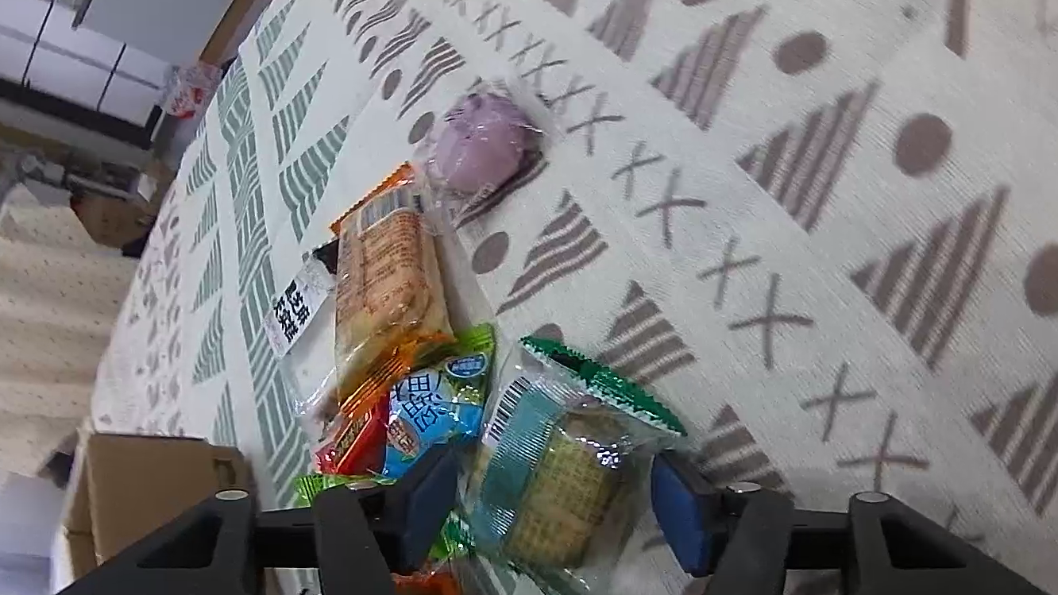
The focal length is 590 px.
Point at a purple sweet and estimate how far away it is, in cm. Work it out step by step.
Location: (480, 146)
Edge pixels: (462, 192), (500, 95)
Span in the image = √((500 − 462)² + (192 − 95)²) = 104 px
Physical span ≈ 3.7 cm
Distance from the camera = focal length × physical span / span in the image = 590 × 3.7 / 104 = 21.0 cm
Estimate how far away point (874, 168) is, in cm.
12.6
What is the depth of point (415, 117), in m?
0.264
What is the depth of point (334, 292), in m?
0.233
